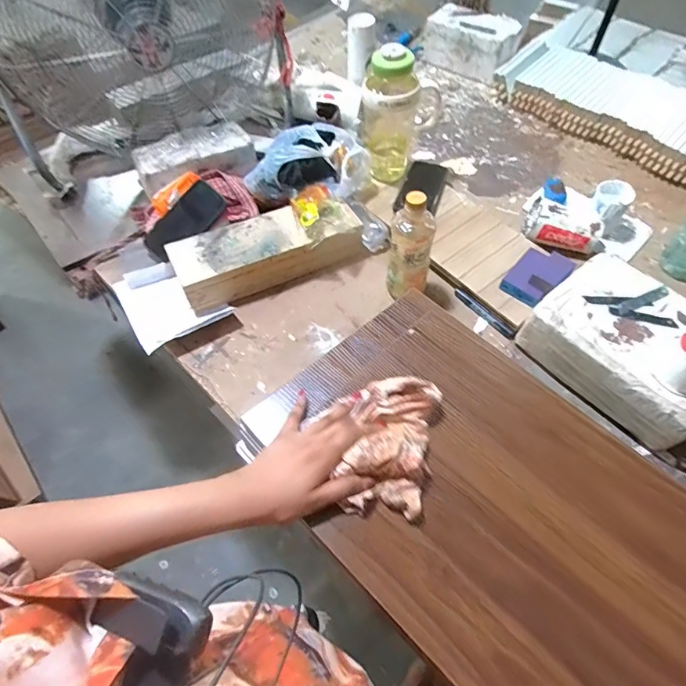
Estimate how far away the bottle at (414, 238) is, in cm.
71.1
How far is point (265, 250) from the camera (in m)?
0.754
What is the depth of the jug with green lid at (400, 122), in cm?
84.7
